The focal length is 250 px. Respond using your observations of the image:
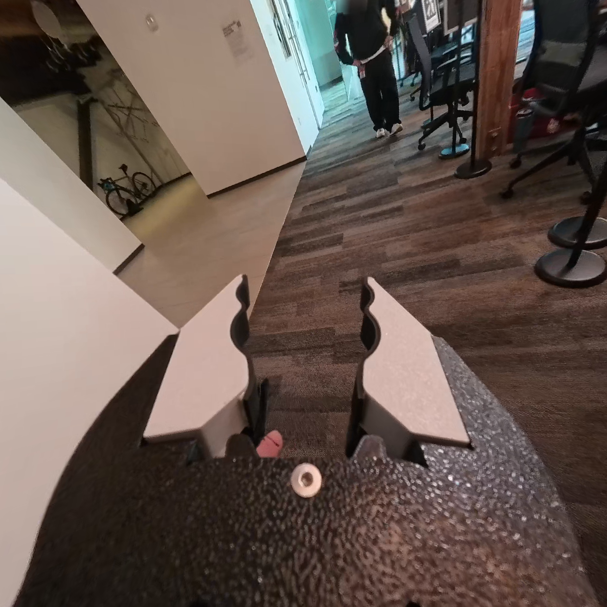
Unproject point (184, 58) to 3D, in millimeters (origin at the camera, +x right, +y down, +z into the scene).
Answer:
(-1556, -3219, 3339)

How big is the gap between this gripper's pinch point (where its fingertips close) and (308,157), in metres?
4.596

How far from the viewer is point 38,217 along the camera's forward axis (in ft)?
2.821

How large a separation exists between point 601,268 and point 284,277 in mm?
1762

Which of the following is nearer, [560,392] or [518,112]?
[560,392]

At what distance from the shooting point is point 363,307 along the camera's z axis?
0.424ft

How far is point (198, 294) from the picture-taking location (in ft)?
8.021

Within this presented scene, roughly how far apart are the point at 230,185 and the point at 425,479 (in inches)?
202.77

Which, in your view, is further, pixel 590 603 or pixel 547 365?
pixel 547 365

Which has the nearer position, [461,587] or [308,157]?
[461,587]

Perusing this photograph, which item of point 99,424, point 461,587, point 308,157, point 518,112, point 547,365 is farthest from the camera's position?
point 308,157

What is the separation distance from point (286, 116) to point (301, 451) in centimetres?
419.8

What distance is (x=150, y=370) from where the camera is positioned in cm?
7.7

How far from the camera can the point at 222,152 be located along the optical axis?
13.581ft

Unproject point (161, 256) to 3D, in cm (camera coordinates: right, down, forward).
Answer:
(-201.0, -65.9, 360.1)

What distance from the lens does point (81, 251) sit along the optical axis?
958 mm

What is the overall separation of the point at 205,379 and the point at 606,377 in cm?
140.2

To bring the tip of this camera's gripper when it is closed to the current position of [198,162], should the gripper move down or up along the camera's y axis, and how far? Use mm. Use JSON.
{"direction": "up", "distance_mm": 2378}

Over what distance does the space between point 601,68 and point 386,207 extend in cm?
125.1

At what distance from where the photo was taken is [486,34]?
1629 mm

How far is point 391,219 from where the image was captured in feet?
6.756

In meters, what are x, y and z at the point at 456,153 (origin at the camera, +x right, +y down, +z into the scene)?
(1.387, -1.367, 2.315)

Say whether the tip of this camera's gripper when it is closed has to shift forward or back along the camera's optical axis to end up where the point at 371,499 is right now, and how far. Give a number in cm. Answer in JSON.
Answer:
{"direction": "back", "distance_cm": 10.5}

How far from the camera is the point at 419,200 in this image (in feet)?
6.845

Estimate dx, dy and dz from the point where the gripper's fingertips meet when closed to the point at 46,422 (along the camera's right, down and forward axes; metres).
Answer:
(-0.808, 0.389, 0.649)

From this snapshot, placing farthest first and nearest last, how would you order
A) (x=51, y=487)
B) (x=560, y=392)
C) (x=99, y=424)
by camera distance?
(x=560, y=392) → (x=51, y=487) → (x=99, y=424)
